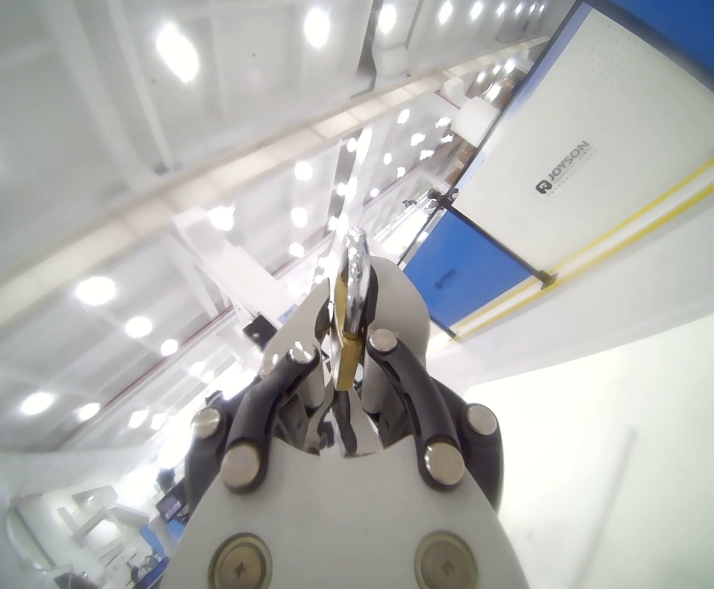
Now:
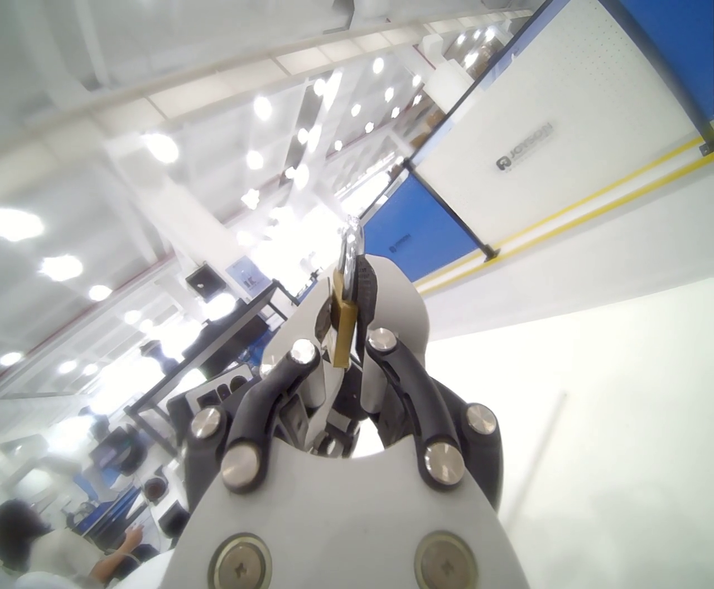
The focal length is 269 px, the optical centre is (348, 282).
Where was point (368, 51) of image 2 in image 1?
[394, 105]
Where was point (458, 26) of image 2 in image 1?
[476, 66]
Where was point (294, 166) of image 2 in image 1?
[336, 216]
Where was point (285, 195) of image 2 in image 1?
[329, 244]
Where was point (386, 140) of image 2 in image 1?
[419, 180]
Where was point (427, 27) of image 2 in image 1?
[446, 73]
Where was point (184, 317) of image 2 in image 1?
[242, 367]
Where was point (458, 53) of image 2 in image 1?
[480, 90]
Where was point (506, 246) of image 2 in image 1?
[563, 270]
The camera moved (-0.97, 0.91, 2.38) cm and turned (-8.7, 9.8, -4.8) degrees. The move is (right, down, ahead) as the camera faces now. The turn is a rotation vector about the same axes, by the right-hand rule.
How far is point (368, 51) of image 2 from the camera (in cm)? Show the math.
In image 1: (394, 105)
Lens distortion: too large to triangulate
Depth by eye ≈ 580.1 cm
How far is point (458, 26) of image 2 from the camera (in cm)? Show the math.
In image 1: (476, 66)
Lens distortion: too large to triangulate
Depth by eye ≈ 653.2 cm
